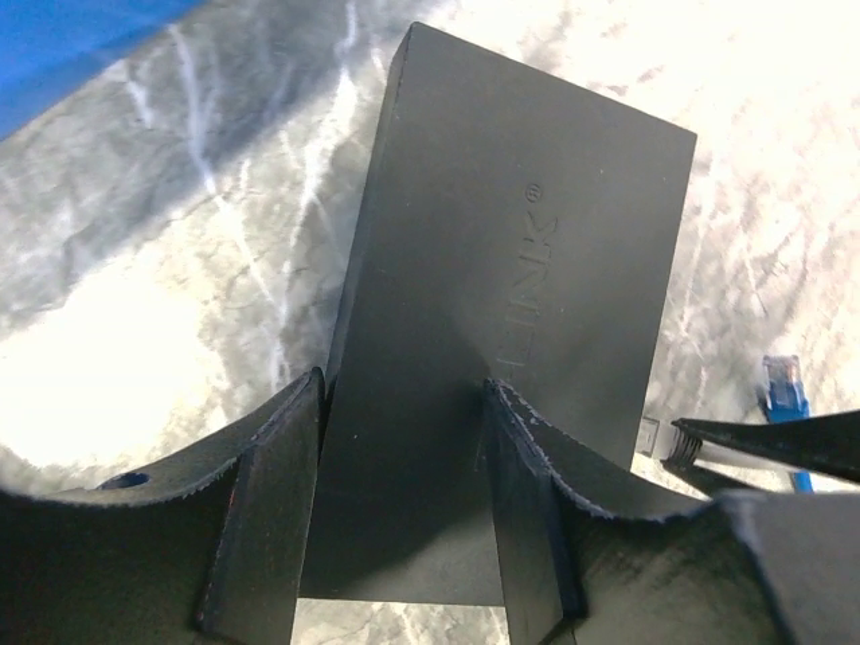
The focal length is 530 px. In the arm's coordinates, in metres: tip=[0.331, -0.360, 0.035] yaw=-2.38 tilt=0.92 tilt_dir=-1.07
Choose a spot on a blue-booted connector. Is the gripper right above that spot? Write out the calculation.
Blue-booted connector: pixel (784, 387)
Where the gripper would land: (407, 388)
Gap right in the image: about 0.161 m
Gap up in the image: about -0.006 m
Image right, in the arm's axes = (cos(yaw), sin(yaw)) = (cos(-2.38), sin(-2.38)) = (-0.724, -0.690)
Image up, in the arm's axes = (-sin(yaw), cos(yaw)) = (0.690, -0.724)
Move = gap right * image right + gap up * image up = 0.161 * (-0.724, -0.690) + (-0.006) * (0.690, -0.724) = (-0.121, -0.107) m
New position = tip + move = (0.331, -0.360) + (-0.121, -0.107) = (0.210, -0.467) m
Length of the move = sqrt((-0.121)^2 + (-0.107)^2) = 0.162 m
Lined up (within 0.02 m)? 0.162 >= 0.02, so no
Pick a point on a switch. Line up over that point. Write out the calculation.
Switch: pixel (511, 269)
Where the gripper would land: (407, 388)
Gap right in the image: about 0.028 m
Gap up in the image: about 0.034 m
Image right, in the arm's axes = (cos(yaw), sin(yaw)) = (cos(-2.38), sin(-2.38)) = (-0.724, -0.690)
Image up, in the arm's axes = (-sin(yaw), cos(yaw)) = (0.690, -0.724)
Move = gap right * image right + gap up * image up = 0.028 * (-0.724, -0.690) + 0.034 * (0.690, -0.724) = (0.003, -0.044) m
New position = tip + move = (0.331, -0.360) + (0.003, -0.044) = (0.334, -0.404) m
Length of the move = sqrt(0.003^2 + (-0.044)^2) = 0.044 m
Already lined up (within 0.02 m)? 0.044 >= 0.02, so no
